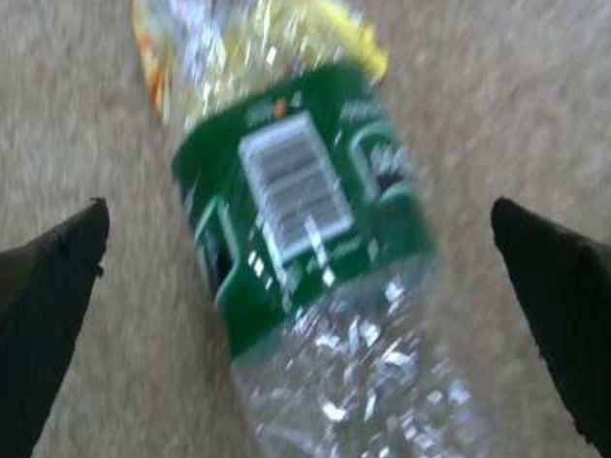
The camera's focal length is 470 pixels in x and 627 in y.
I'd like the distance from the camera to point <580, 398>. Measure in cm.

9.8

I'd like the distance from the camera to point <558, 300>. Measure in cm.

10.5

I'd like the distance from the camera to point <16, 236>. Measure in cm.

17.5

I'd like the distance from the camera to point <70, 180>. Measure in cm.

18.2

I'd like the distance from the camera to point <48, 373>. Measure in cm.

9.1

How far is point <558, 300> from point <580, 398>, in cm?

1.5

